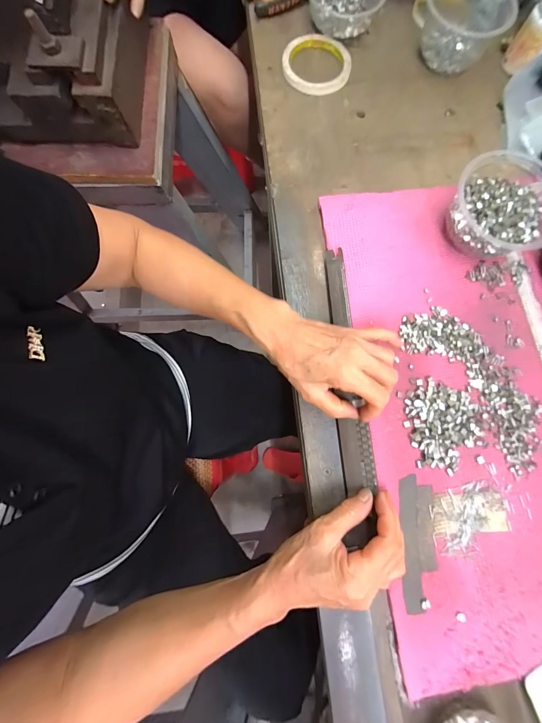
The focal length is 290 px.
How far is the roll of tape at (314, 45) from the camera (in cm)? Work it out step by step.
Opposite edges: (281, 64), (351, 64)
Real size ≈ 10.1 cm
Apparent size = 351 - 281 = 70 px
Depth = focal length * real size / apparent size = 290 * 10.1 / 70 = 41.8 cm
